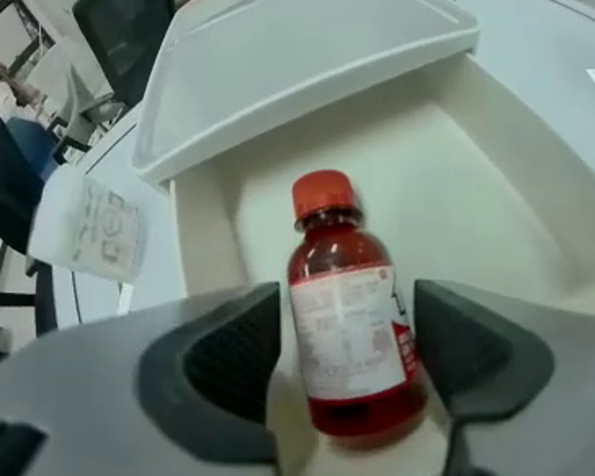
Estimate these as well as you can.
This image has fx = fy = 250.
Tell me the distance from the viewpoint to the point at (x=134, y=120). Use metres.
0.288 metres
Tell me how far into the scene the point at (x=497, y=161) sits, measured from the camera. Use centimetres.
10.9 centimetres
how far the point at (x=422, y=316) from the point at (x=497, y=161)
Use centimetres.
10.2 centimetres
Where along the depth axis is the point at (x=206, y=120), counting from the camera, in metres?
0.110 metres
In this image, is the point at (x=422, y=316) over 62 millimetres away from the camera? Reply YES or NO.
YES
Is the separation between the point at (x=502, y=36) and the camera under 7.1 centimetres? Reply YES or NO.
NO
